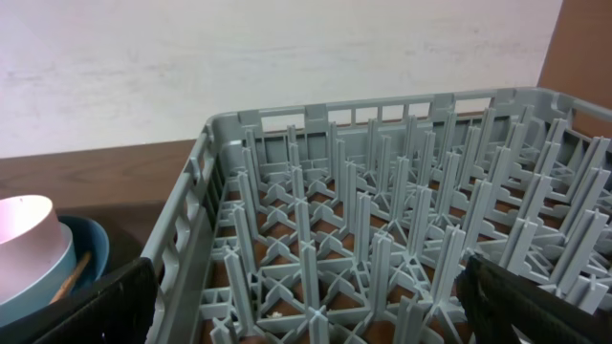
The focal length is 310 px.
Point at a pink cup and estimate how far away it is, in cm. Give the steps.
Location: (32, 240)
Edges: (34, 195), (34, 281)
Apparent span = 281 - 195 = 86 px
Real span: about 7.6 cm
Distance = focal length * real span / apparent span = 310 * 7.6 / 86 = 27.4 cm
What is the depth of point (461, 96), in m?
0.449
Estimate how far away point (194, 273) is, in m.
0.265
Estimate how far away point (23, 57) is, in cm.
50.4
